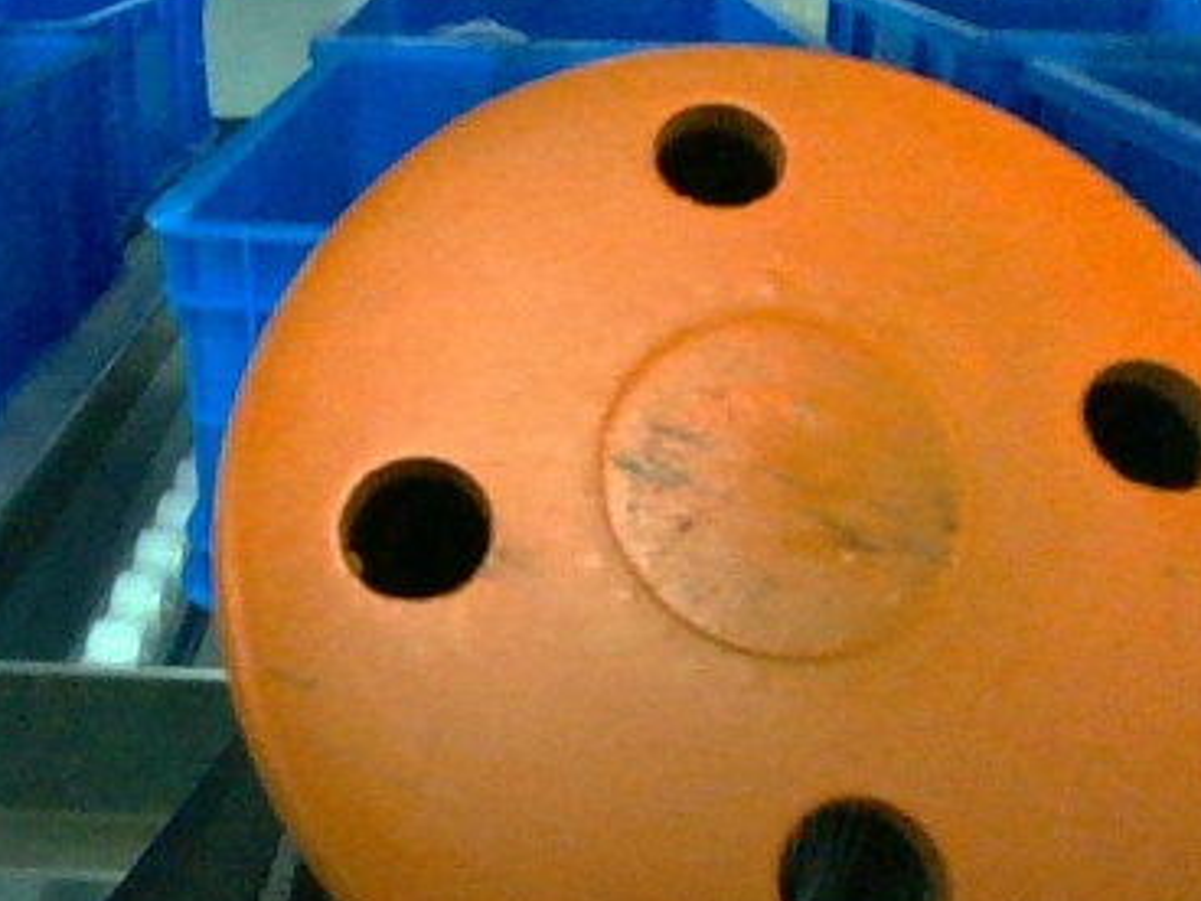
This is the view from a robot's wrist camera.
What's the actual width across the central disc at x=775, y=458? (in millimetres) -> 21 millimetres
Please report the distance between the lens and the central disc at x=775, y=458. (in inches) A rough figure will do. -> 3 inches
